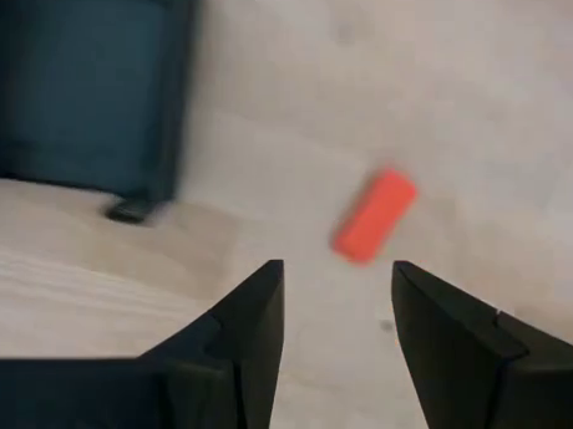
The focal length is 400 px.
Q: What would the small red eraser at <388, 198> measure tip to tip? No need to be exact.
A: That's around 5 centimetres.
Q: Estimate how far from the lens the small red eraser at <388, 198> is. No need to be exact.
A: The small red eraser at <388, 198> sits about 21 centimetres away.
